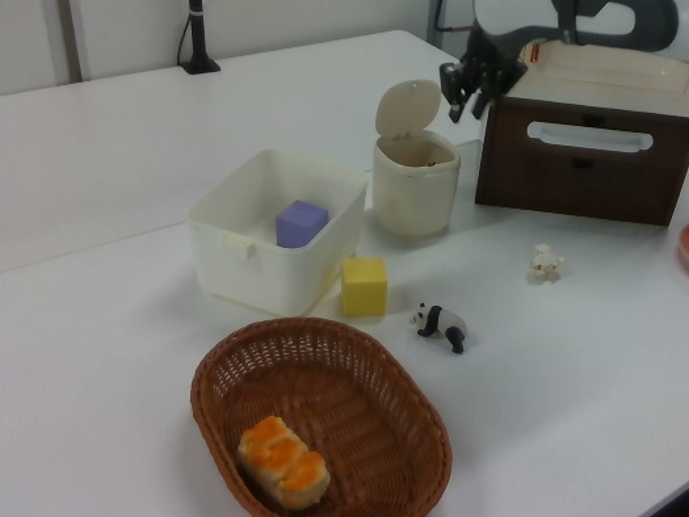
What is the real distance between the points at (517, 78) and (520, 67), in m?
0.016
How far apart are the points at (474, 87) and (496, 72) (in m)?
0.036
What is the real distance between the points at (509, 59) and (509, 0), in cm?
21.6
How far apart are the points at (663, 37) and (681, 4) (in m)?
0.032
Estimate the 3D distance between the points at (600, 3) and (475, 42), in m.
0.304
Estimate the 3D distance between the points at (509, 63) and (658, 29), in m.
0.345
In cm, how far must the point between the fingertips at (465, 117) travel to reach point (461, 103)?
5.4
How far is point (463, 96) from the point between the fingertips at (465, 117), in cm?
6.4
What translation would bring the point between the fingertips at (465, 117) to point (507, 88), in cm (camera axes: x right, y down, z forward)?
5.8, -3.7, -3.1
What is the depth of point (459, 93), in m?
1.128
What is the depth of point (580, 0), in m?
0.782
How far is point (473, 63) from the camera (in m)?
1.073
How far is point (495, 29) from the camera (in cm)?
87.2
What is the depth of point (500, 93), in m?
1.154
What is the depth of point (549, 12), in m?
0.813
